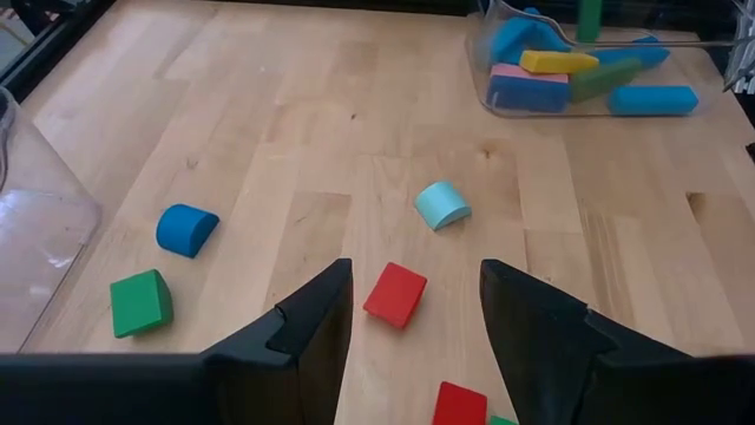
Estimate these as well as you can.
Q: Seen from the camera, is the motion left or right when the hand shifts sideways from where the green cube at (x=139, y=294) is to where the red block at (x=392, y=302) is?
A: right
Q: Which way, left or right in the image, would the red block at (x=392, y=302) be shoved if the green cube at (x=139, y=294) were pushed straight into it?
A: right
